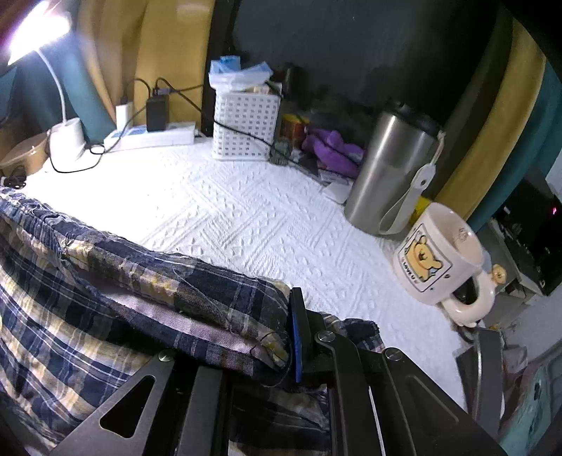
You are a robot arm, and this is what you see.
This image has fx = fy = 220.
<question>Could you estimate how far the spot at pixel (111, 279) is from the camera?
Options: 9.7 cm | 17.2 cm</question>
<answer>9.7 cm</answer>
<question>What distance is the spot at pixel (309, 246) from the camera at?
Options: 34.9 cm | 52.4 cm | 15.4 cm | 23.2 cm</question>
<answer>23.2 cm</answer>
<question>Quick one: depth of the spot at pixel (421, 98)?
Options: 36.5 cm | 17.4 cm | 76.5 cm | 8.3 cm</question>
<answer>36.5 cm</answer>
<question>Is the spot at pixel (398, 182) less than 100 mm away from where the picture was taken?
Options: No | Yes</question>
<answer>No</answer>
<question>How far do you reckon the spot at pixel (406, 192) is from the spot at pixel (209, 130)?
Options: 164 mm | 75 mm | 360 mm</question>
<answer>360 mm</answer>
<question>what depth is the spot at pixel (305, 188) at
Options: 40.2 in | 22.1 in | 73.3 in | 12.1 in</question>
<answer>12.1 in</answer>
